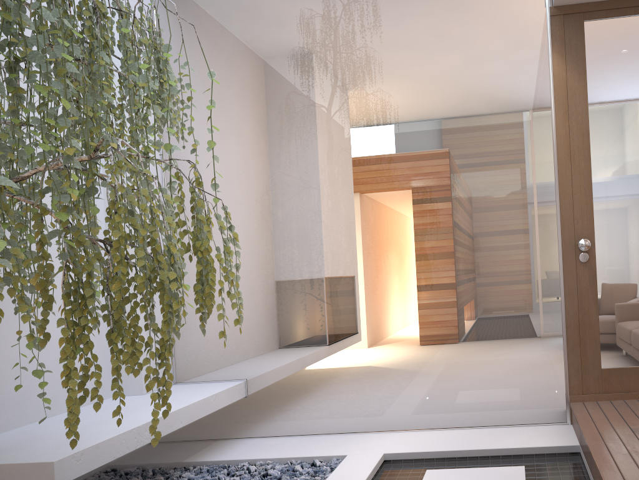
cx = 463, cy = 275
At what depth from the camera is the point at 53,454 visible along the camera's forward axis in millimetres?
2107

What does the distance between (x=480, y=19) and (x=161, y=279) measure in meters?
2.63

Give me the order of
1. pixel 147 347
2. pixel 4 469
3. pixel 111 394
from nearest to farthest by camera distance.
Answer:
pixel 147 347 → pixel 4 469 → pixel 111 394

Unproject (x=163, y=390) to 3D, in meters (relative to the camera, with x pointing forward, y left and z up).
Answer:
(1.42, 0.82, -0.31)

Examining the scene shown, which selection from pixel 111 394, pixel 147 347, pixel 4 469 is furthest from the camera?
pixel 111 394

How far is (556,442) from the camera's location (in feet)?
9.70

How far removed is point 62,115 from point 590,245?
261cm

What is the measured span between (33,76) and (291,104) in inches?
78.7

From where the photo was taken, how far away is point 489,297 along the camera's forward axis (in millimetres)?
3318

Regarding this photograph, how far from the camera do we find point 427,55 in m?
3.33

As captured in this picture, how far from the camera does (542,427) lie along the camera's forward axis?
10.7 feet

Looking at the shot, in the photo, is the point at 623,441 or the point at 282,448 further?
the point at 282,448

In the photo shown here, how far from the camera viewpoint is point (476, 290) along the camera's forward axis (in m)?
3.32

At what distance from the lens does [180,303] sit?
4.47ft

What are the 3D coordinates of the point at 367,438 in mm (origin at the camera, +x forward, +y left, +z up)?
(3289, 607, -1019)

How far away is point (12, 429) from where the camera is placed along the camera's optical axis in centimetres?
257

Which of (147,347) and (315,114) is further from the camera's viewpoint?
(315,114)

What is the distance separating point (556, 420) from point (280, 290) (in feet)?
6.49

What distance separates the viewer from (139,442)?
2.47 meters

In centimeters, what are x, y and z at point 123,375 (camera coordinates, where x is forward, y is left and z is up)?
(322, 210, -62)

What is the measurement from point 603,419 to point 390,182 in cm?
193

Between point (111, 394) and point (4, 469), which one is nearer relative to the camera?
point (4, 469)

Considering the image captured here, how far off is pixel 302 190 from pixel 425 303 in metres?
1.10
